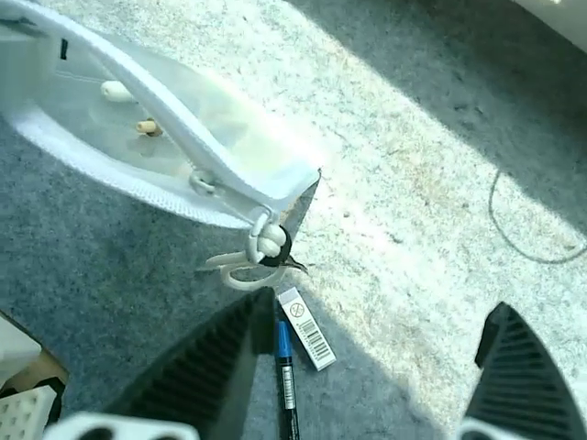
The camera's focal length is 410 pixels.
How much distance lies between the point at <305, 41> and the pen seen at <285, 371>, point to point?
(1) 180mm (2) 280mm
2
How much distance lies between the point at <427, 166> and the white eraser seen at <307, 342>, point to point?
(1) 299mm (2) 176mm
2
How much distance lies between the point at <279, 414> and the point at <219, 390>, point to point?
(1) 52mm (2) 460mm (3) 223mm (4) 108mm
3
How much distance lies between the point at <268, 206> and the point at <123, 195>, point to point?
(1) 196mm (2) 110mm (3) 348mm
1
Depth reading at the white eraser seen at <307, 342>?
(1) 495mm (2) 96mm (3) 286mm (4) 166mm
3
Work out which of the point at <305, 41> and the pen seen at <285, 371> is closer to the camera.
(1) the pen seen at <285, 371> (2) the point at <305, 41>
1
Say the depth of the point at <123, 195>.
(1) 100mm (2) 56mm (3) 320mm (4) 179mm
3
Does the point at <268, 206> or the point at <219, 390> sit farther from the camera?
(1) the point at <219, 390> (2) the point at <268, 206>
2
